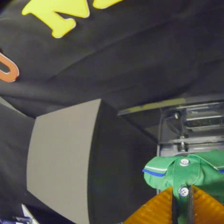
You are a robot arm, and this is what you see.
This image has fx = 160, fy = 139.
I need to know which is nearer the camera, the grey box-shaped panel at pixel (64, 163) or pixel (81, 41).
The grey box-shaped panel at pixel (64, 163)

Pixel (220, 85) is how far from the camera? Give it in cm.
Approximately 69.3 cm

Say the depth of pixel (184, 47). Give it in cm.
Approximately 52.6 cm

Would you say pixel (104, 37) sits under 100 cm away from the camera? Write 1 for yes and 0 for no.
1

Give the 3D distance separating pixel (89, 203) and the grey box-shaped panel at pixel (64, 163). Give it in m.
Approximately 0.116 m

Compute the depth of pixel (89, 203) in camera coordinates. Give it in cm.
Approximately 24.7 cm

